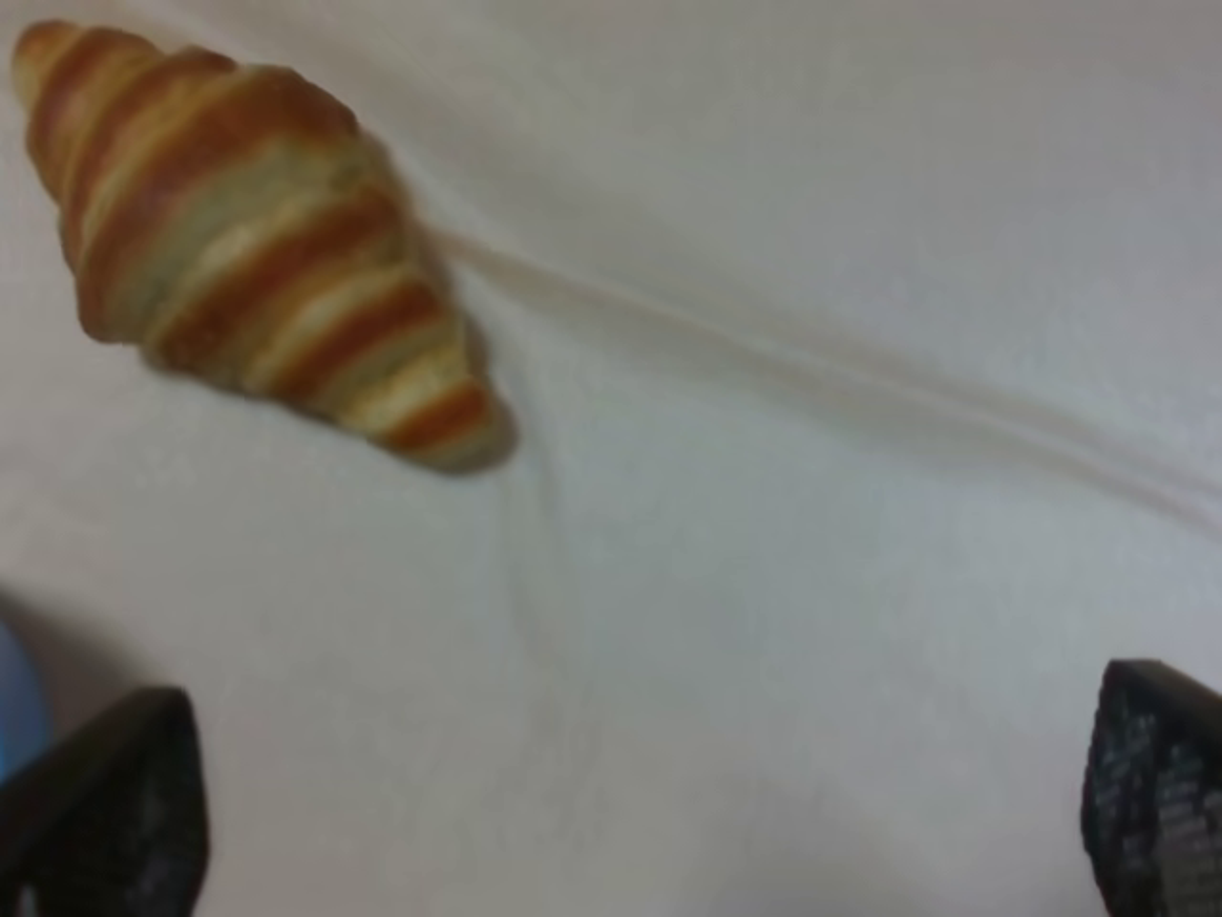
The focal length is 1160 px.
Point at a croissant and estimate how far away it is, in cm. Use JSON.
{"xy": [251, 230], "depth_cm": 27.4}
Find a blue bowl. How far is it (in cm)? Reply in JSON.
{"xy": [6, 698], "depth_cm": 27.2}
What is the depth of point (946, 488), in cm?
34.5
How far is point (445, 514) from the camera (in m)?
0.323
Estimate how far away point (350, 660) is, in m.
0.317
